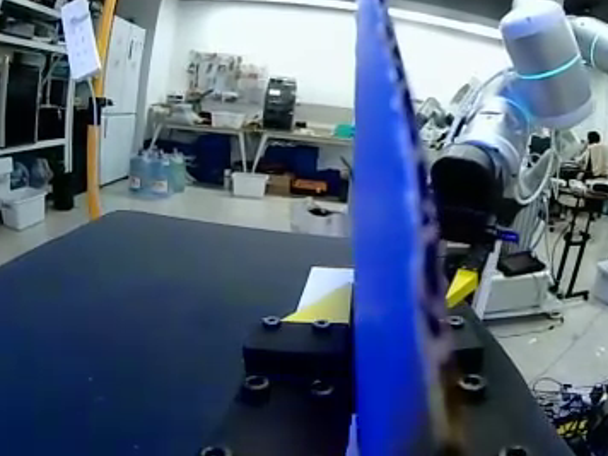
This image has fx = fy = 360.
Depth check: which is nearer the camera, the spot at pixel (x=328, y=258) or the spot at pixel (x=294, y=106)? Answer in a sentence.
In the depth comparison of the spot at pixel (x=328, y=258) and the spot at pixel (x=294, y=106), the closer one is the spot at pixel (x=328, y=258).
which one closer to camera, the spot at pixel (x=125, y=228) or the spot at pixel (x=118, y=147)? Answer in a sentence.
For the spot at pixel (x=125, y=228) versus the spot at pixel (x=118, y=147), closer to the camera is the spot at pixel (x=125, y=228).
How far back from the lens is the spot at pixel (x=301, y=159)? A rough figure will do. Answer in a sentence.
The spot at pixel (x=301, y=159) has a depth from the camera of 4.4 metres.
What is the depth value of the spot at pixel (x=289, y=12)? A rough figure will do. Answer in a sentence.
The spot at pixel (x=289, y=12) appears at a camera distance of 4.3 metres.
